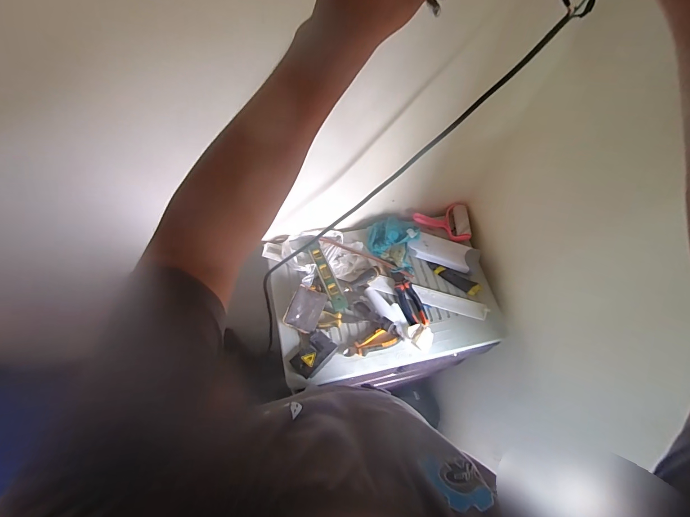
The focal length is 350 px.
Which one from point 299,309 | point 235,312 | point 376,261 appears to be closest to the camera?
point 299,309

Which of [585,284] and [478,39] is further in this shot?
[585,284]

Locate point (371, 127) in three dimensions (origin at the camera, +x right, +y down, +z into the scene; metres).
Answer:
(0.057, -0.278, 0.735)

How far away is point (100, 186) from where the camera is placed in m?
1.016

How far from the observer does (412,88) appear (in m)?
0.667

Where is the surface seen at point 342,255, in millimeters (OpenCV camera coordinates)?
(-7, -8, 980)

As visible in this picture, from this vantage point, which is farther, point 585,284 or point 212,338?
point 585,284

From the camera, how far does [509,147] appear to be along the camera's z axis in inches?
32.08

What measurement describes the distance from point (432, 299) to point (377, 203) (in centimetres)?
31.2

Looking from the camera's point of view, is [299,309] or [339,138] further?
[299,309]

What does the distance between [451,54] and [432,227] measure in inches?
20.05

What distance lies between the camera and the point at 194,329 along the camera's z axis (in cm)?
29.1

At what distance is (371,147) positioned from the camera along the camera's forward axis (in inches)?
30.19

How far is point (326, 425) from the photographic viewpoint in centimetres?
33.4

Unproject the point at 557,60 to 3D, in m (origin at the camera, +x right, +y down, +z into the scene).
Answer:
(0.402, -0.375, 0.655)

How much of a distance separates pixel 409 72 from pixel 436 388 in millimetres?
1326

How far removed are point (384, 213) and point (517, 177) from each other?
1.172ft

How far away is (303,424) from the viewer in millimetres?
323

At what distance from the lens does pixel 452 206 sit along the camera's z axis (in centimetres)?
102.2

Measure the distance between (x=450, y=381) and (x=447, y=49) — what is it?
4.171 ft

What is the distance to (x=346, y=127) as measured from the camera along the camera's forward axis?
0.742 m

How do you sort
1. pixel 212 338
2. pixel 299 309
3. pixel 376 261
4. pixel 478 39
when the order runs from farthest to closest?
pixel 376 261 → pixel 299 309 → pixel 478 39 → pixel 212 338

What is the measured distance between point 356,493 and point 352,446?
58mm
